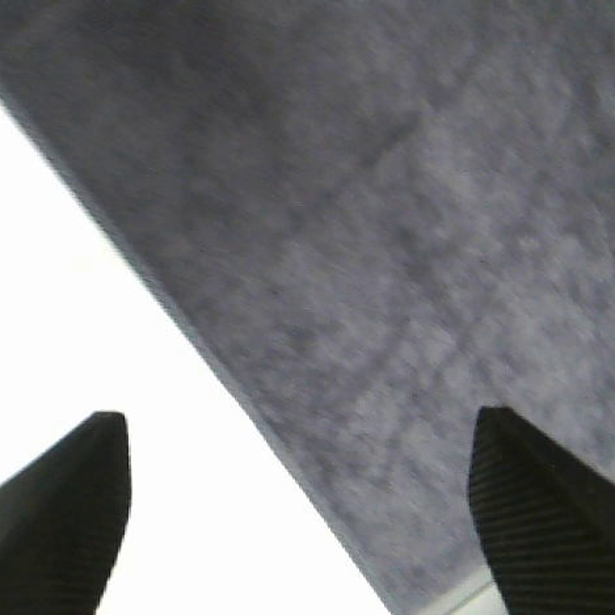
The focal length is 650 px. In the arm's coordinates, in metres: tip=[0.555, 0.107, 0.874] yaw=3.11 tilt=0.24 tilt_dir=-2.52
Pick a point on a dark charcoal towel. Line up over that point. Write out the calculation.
Dark charcoal towel: at (409, 213)
Where the gripper would land: (224, 286)
Offset right in the image ≈ 0.077 m
Offset up in the image ≈ 0.029 m
Image right, in the arm's axes = (cos(yaw), sin(yaw)) = (cos(3.11), sin(3.11)) = (-1.000, 0.032)
Image up, in the arm's axes = (-sin(yaw), cos(yaw)) = (-0.032, -1.000)
Move = offset right × image right + offset up × image up = 0.077 × (-1.000, 0.032) + 0.029 × (-0.032, -1.000) = (-0.078, -0.027) m
Goal = tip + move = (0.555, 0.107) + (-0.078, -0.027) = (0.477, 0.080) m
Length of the move = √((-0.078)² + (-0.027)²) = 0.083 m
Lined up before moving (within 0.02 m)? 0.083 ≥ 0.02, so no
